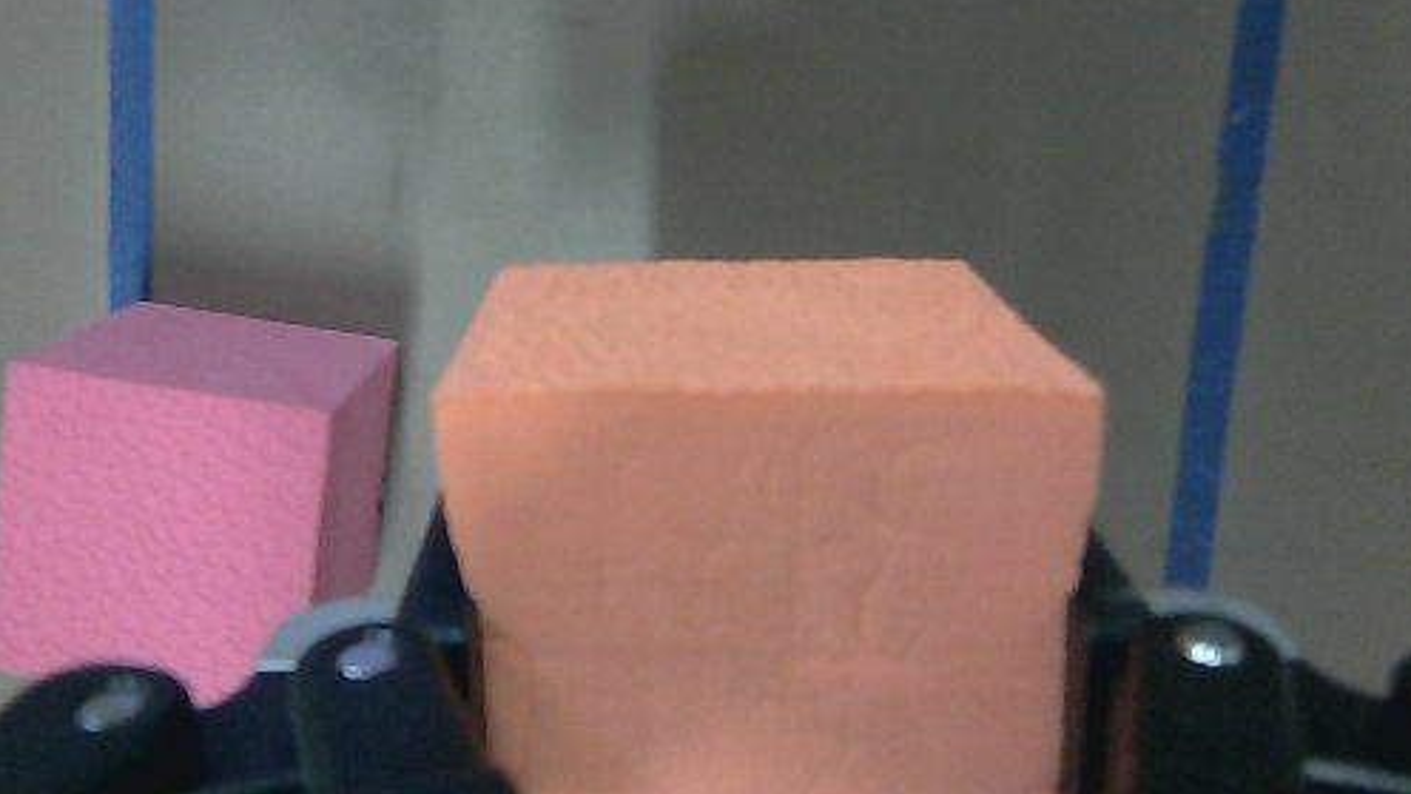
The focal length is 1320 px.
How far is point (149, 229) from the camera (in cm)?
29.1
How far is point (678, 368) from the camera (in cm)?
12.6
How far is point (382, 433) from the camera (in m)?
0.280
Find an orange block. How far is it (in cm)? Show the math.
Pixel: (775, 502)
Endpoints: (467, 574), (1076, 574)
Size in pixels = 1076 - 467 = 609 px
Real size ~ 5.7 cm
Depth = focal length * real size / size in pixels = 1320 * 5.7 / 609 = 12.4 cm
